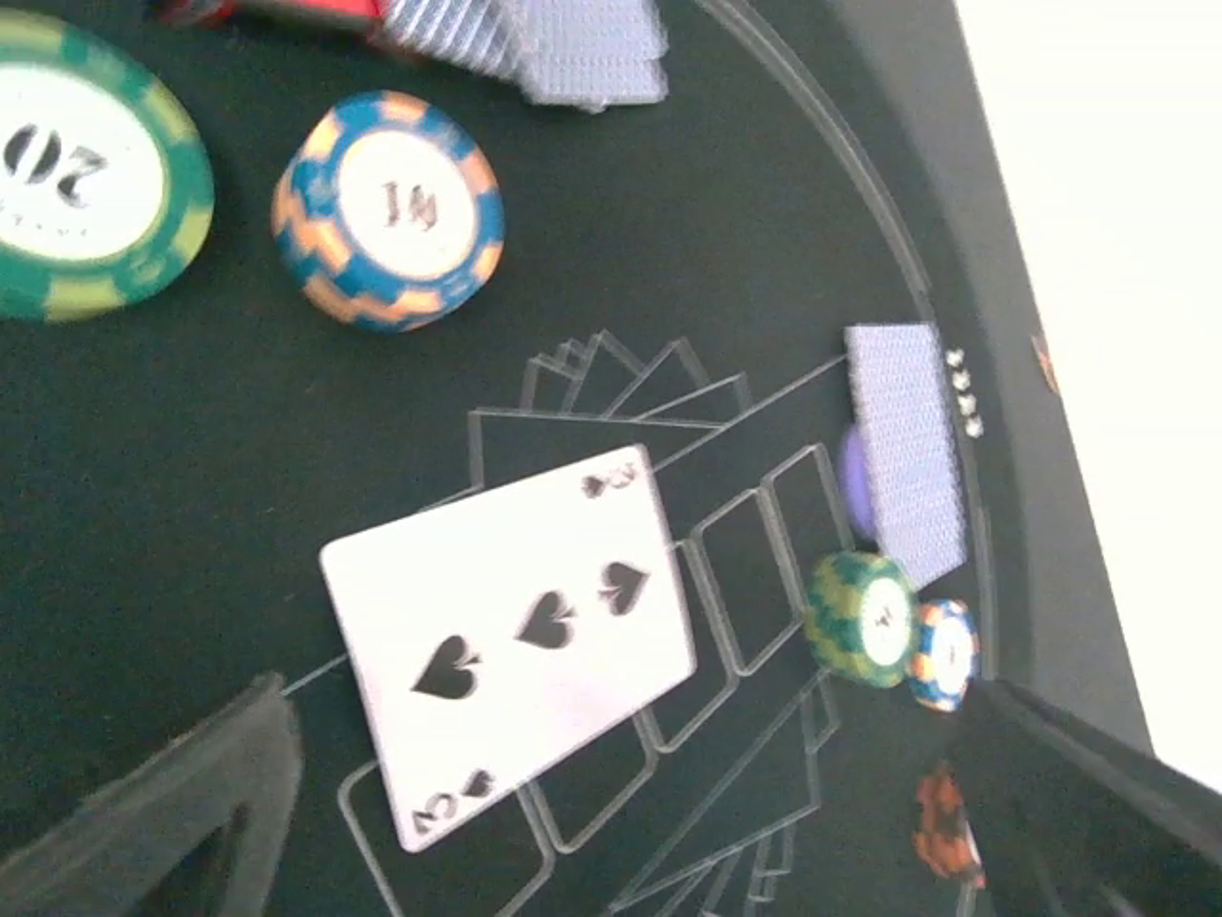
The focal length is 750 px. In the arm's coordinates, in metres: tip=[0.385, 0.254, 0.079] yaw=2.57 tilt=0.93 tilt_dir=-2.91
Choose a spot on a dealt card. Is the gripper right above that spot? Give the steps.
Dealt card: pixel (510, 616)
Going straight down, the gripper lands at: (395, 676)
Gap right in the picture ≈ 0.026 m
Gap up in the picture ≈ 0.011 m
Picture right, in the arm's axes = (cos(yaw), sin(yaw)) = (cos(2.57), sin(2.57)) = (-0.841, 0.541)
Picture up, in the arm's axes = (-sin(yaw), cos(yaw)) = (-0.541, -0.841)
Move = gap right * picture right + gap up * picture up = 0.026 * (-0.841, 0.541) + 0.011 * (-0.541, -0.841) = (-0.028, 0.005) m
Target = tip + move = (0.385, 0.254) + (-0.028, 0.005) = (0.357, 0.259) m
Distance to move = sqrt((-0.028)^2 + 0.005^2) = 0.028 m
Lined up (within 0.02 m)? 0.028 >= 0.02, so no
